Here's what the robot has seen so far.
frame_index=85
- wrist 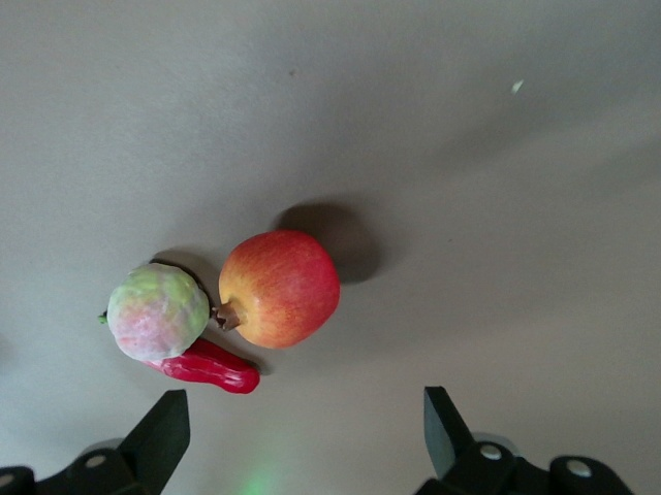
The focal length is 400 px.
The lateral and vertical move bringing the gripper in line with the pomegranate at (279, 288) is 20 millimetres left and 28 millimetres up.
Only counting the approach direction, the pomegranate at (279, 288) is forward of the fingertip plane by 77 millimetres.
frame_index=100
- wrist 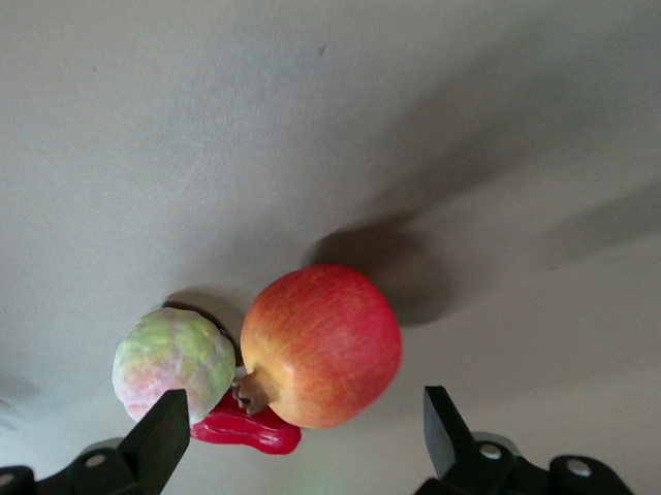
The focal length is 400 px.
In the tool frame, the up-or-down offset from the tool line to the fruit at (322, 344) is 18 millimetres up.
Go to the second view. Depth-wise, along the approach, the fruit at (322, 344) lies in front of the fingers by 9 millimetres.
